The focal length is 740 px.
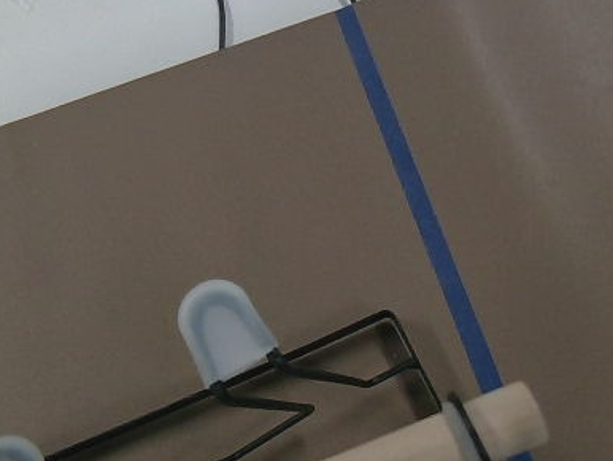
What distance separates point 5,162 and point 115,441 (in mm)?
163

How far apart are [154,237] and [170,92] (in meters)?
0.081

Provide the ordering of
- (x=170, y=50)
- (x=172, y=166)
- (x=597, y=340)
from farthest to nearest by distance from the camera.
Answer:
(x=170, y=50), (x=172, y=166), (x=597, y=340)

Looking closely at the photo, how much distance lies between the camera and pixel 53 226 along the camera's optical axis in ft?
1.267

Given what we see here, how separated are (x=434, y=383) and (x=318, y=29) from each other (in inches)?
7.73

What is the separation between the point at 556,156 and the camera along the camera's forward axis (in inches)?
13.98

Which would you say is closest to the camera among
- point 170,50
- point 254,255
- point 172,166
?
point 254,255

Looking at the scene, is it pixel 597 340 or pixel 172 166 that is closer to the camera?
pixel 597 340

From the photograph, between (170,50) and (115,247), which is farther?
(170,50)

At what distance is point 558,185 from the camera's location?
351 mm

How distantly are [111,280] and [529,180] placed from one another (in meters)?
0.211

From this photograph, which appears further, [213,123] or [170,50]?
[170,50]

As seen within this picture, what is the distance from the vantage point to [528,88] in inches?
14.54

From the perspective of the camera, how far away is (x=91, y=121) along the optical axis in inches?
15.86

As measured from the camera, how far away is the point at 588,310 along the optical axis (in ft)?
1.081

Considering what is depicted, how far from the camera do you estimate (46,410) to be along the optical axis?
355mm

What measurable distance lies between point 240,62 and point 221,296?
23.6cm

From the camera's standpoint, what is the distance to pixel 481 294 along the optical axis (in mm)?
339

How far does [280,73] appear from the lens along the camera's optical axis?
1.292 feet

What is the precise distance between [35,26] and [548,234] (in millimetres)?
406

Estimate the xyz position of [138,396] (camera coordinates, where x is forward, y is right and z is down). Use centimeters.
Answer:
(35.0, -7.9, 7.9)

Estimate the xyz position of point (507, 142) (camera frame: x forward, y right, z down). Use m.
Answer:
(0.362, 0.099, -0.043)

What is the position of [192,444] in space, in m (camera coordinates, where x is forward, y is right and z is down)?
(0.336, -0.052, 0.098)
